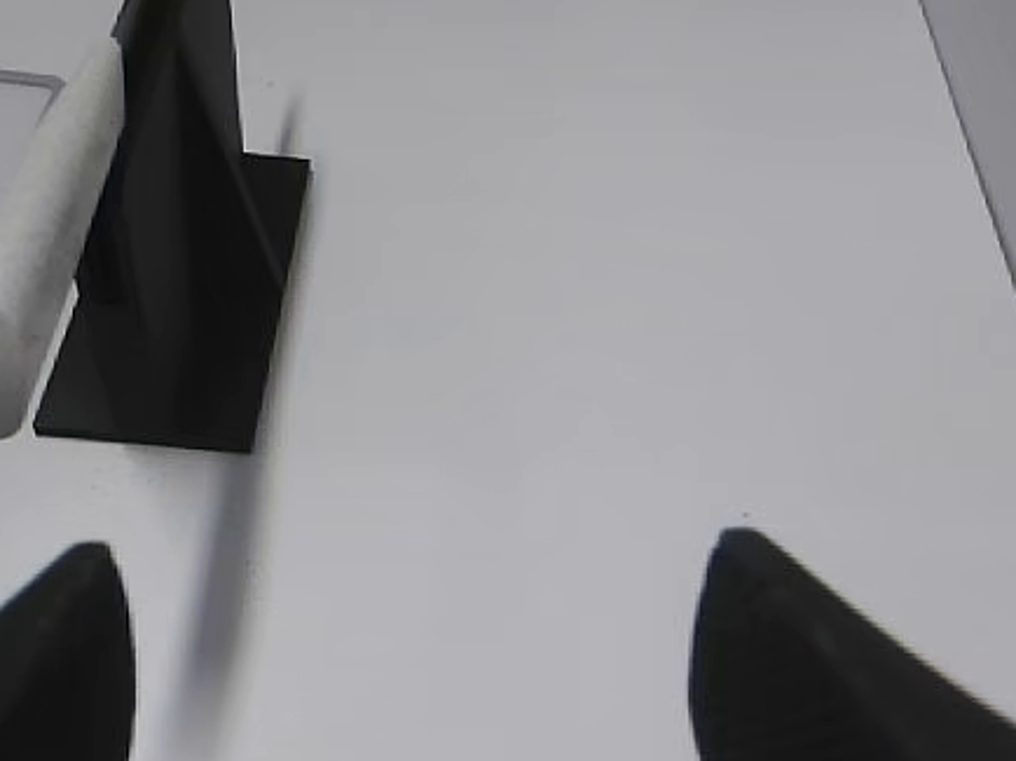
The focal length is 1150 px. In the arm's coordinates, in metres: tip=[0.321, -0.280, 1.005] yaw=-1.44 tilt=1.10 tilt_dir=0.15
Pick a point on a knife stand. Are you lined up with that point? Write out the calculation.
Knife stand: at (183, 218)
Spot straight below the gripper: below the picture
Error right in the picture ≈ -0.083 m
Error up in the picture ≈ 0.239 m
Picture right, in the arm's axes = (cos(yaw), sin(yaw)) = (cos(-1.44), sin(-1.44)) = (0.130, -0.991)
Picture up, in the arm's axes = (-sin(yaw), cos(yaw)) = (0.991, 0.130)
Move = error right × picture right + error up × picture up = -0.083 × (0.130, -0.991) + 0.239 × (0.991, 0.130) = (0.226, 0.113) m
Target = tip + move = (0.321, -0.280) + (0.226, 0.113) = (0.547, -0.167) m
Distance to move = √(0.226² + 0.113²) = 0.253 m
Lined up (within 0.02 m)? 0.253 ≥ 0.02, so no
